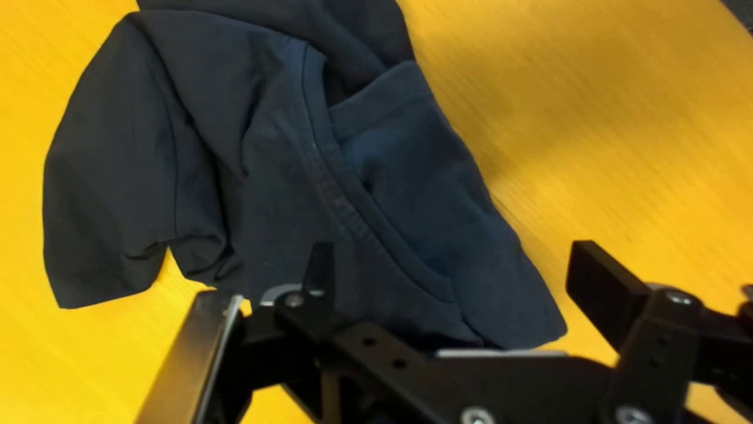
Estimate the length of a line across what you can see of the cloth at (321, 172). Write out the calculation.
Physical size ≈ 26.4 cm
Edge pixels: (44, 167), (480, 175)
Apparent size = √((480 − 44)² + (175 − 167)²) = 436 px
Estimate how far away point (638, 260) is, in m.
0.27
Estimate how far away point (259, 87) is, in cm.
23.8
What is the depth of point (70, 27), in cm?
29.0
